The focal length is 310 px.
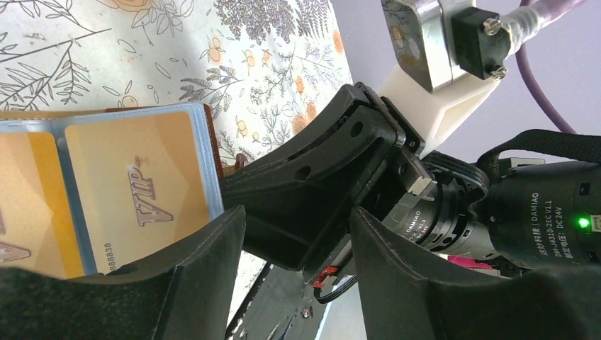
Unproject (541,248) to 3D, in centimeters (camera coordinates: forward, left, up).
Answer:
(14.2, -11.3, -3.5)

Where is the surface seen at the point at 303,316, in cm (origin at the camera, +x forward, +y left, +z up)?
(31.2, -0.1, -14.8)

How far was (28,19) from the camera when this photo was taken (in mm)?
136

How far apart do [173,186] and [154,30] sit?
11.3 cm

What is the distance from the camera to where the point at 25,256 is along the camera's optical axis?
11.8cm

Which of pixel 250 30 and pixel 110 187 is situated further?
pixel 250 30

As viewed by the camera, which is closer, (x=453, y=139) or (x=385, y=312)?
(x=385, y=312)

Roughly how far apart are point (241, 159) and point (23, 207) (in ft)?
0.489

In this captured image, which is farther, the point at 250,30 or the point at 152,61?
the point at 250,30

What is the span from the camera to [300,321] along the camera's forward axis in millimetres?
308

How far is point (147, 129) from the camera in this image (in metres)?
0.140

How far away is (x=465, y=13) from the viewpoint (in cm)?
11.4

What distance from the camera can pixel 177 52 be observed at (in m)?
0.207

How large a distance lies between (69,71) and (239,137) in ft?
0.416

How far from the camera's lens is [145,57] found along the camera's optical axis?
0.185 metres

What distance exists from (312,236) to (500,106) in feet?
1.692

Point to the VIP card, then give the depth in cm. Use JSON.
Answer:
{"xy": [135, 187], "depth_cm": 14.2}

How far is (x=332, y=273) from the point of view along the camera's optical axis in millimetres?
169
